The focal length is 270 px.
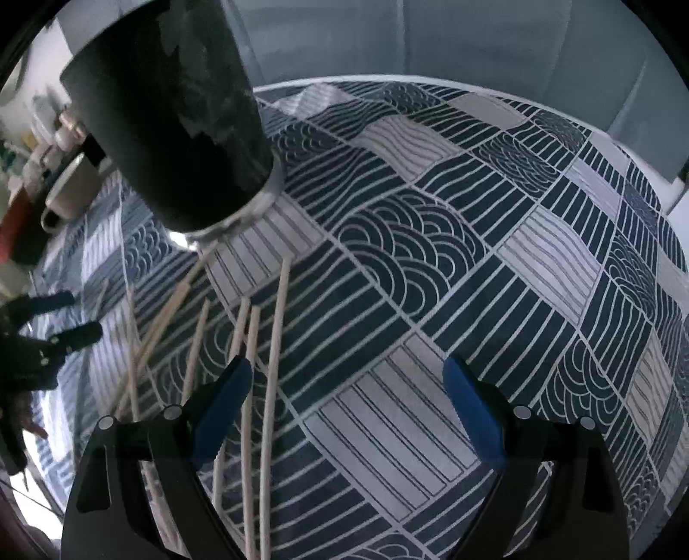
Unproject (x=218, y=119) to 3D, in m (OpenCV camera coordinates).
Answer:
(-0.068, -0.091, 0.111)

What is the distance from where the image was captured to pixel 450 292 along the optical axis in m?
0.14

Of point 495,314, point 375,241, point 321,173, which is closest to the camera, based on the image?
point 495,314

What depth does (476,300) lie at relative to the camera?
5.27 inches

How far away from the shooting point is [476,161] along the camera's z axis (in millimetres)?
184

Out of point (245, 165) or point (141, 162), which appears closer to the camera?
point (141, 162)

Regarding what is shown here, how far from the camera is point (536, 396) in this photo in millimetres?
105

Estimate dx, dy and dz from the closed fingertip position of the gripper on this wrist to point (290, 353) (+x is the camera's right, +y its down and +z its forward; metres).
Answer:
(-0.028, -0.002, 0.004)

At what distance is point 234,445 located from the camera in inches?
4.45

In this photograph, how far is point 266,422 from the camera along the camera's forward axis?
0.12 m

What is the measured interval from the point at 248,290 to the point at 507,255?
0.532 feet

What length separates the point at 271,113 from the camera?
0.834 feet

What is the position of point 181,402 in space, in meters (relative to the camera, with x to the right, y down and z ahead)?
(-0.094, 0.067, 0.123)

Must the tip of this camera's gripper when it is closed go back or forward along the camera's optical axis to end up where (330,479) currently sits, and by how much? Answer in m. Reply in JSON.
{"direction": "back", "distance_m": 0.027}

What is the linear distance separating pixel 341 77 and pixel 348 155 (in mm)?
192

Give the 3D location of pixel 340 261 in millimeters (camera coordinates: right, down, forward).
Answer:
(-1, -15, 154)

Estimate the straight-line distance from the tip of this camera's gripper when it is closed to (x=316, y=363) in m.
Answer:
0.01

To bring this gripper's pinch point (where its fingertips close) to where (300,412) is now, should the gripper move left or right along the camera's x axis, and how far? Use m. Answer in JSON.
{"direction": "left", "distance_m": 0.022}

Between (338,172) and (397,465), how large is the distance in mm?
194

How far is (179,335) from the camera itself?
144mm

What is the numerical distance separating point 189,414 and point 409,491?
0.335ft

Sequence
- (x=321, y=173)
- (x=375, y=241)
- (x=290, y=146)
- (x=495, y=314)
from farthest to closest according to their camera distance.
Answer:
(x=290, y=146) > (x=321, y=173) > (x=375, y=241) > (x=495, y=314)

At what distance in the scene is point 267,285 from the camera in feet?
0.50

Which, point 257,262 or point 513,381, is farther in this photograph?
point 257,262

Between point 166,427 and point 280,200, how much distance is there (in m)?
0.16

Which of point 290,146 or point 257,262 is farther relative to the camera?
point 290,146
